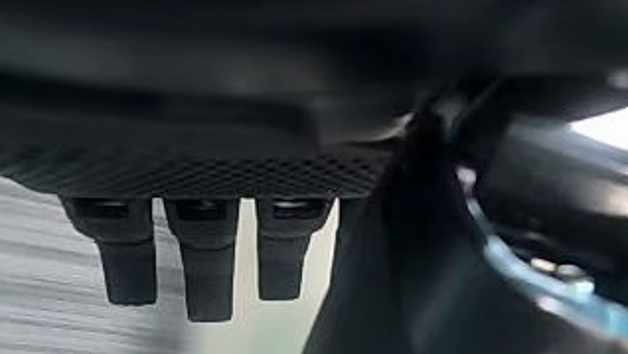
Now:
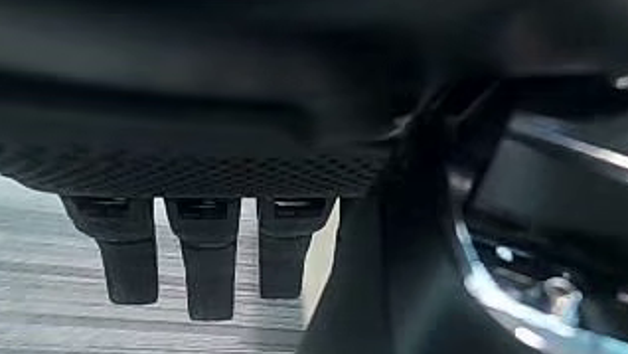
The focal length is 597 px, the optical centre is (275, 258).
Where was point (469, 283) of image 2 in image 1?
moved
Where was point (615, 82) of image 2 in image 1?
on the gripper
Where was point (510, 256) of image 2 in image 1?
moved
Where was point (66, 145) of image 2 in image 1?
on the gripper
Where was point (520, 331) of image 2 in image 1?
moved
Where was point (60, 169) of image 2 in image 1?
on the gripper
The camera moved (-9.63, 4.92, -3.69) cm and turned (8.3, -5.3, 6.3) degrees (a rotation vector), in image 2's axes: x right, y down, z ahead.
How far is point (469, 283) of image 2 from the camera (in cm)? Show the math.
Same point in image 1: it moved, so can't triangulate
Depth ≈ 6.2 cm
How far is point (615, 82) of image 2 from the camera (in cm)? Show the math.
Same point in image 1: it moves with the camera, so can't triangulate
Depth ≈ 6.3 cm
